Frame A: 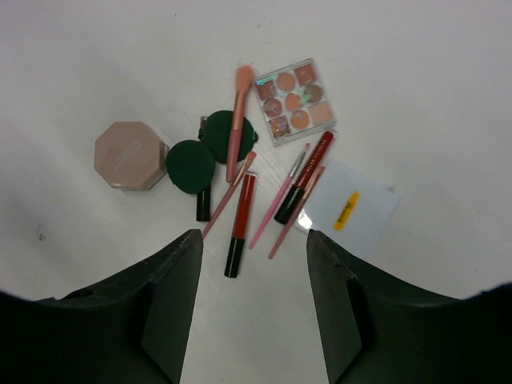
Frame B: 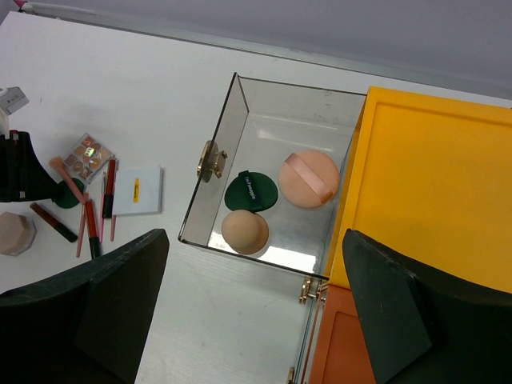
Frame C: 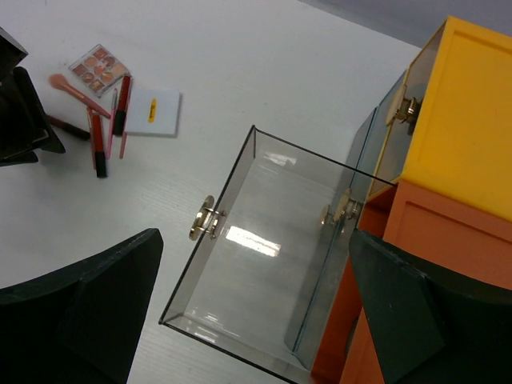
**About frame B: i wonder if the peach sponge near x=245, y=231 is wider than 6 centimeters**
no

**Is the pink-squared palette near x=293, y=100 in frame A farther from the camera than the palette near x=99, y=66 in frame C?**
no

